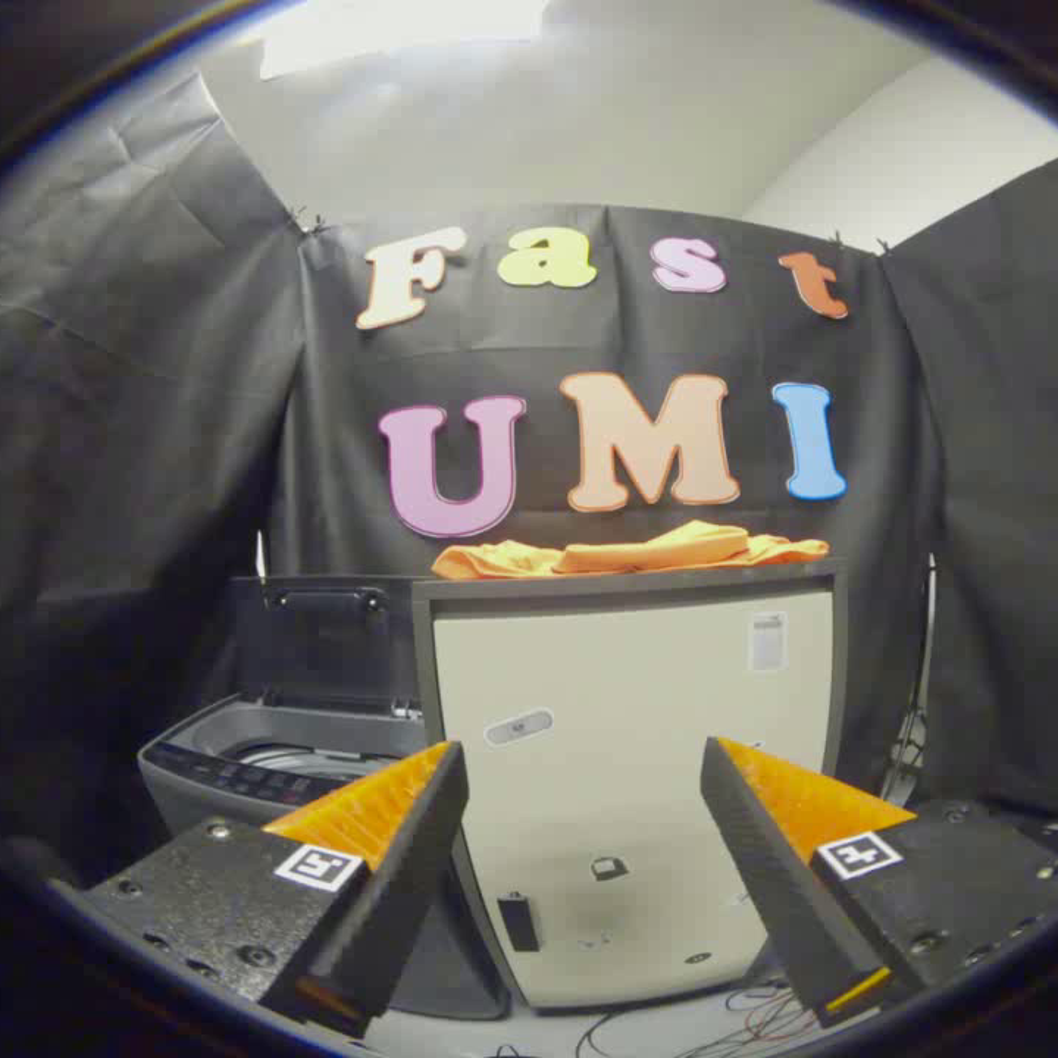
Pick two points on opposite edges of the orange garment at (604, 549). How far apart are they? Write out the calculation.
Actual size ≈ 33.6 cm
Edges: (437, 558), (787, 540)
Size in the image = sqrt((787 - 437)^2 + (558 - 540)^2) = 350 px
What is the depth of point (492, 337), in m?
0.883
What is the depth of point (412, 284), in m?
0.884
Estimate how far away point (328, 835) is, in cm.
7.7
